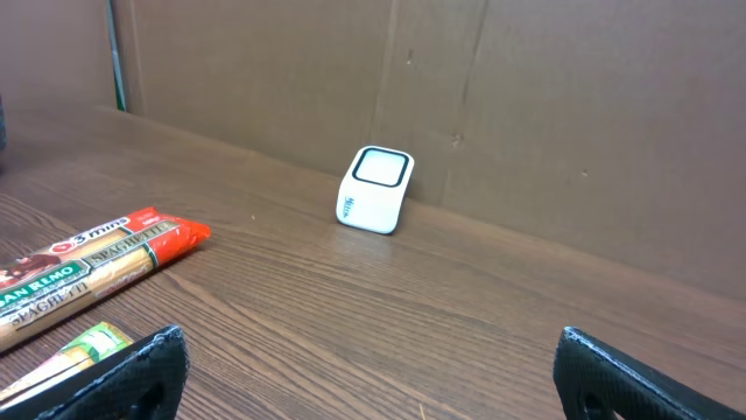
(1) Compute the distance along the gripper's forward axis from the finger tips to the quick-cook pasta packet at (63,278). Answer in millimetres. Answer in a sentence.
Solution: Measured along the approach axis, the fingertips are short of the quick-cook pasta packet at (63,278) by 192 mm.
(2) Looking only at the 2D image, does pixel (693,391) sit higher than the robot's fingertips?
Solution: No.
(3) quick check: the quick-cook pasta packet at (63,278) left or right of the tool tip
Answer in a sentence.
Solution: Aligning the TCP with the quick-cook pasta packet at (63,278) requires a shift to the left.
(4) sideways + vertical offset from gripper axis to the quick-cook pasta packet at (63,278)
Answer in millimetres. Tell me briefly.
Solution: You'd move 263 mm left and 116 mm down.
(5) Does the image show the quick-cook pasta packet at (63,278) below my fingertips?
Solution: No.
